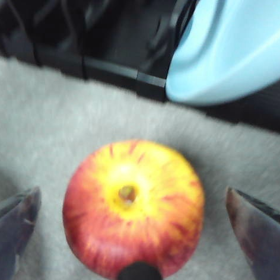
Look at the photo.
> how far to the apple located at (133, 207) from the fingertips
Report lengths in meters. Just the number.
0.017
